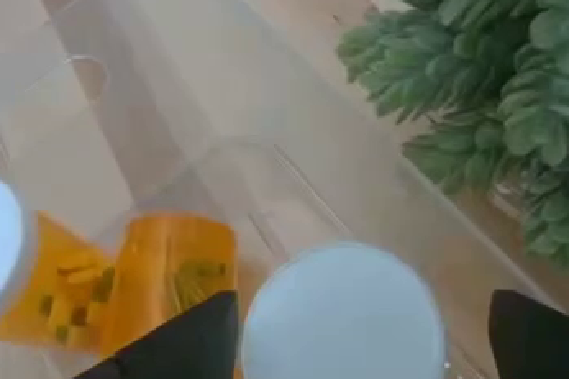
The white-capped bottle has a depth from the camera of four inches.
